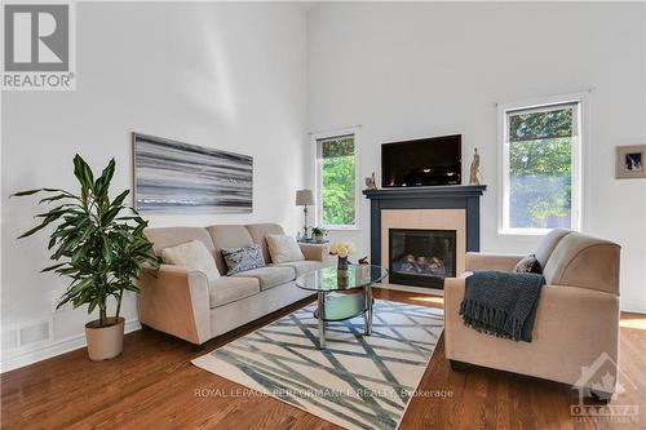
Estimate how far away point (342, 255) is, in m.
3.060
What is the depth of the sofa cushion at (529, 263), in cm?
235.4
